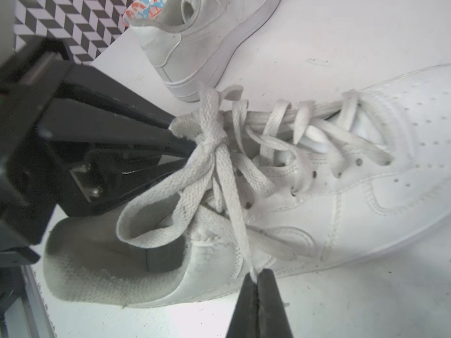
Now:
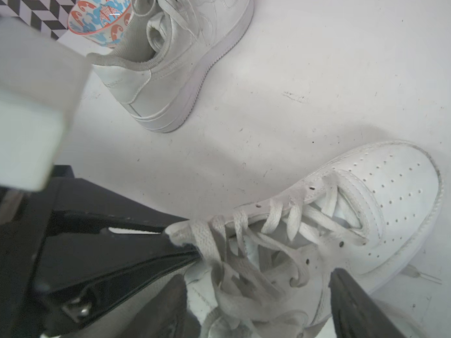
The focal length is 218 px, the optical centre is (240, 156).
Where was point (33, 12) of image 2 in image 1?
[99, 21]
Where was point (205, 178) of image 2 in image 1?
hidden
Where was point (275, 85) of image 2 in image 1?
[299, 54]
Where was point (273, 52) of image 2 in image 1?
[300, 27]
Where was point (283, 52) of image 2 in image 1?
[309, 26]
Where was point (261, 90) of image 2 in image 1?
[285, 60]
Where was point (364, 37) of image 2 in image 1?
[397, 4]
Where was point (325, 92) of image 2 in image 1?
[351, 56]
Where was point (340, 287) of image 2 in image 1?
on the gripper
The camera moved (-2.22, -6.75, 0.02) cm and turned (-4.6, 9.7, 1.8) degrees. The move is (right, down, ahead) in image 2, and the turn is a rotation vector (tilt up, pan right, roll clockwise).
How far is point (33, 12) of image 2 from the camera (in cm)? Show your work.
In image 1: (99, 21)
Lens distortion: small, but non-square pixels can throw off triangulation
Depth by eye ≈ 45.5 cm
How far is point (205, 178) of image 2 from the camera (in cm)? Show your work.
In image 1: hidden, so can't triangulate
Depth by eye ≈ 26.2 cm
